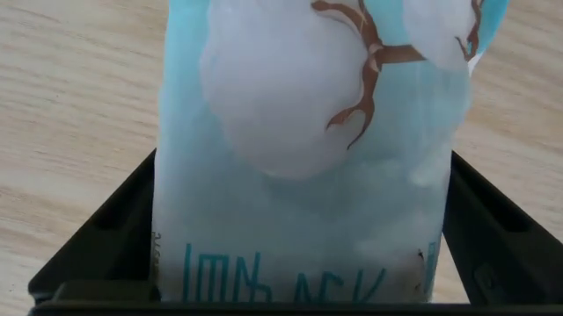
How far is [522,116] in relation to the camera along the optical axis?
121 millimetres

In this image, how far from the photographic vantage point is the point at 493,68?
11.7 cm

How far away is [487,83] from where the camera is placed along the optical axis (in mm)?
119

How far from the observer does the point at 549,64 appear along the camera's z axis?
11.4 centimetres

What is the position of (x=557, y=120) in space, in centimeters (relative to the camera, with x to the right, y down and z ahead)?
(11.7, -1.7, 12.1)

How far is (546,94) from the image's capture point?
118 millimetres

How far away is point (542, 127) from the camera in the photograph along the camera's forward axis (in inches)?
4.80

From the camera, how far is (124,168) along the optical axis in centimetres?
14.3

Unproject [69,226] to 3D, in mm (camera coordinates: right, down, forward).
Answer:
(-111, 34, 150)

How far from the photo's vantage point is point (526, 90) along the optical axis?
11.8 cm

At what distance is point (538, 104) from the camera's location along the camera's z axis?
11.9 centimetres
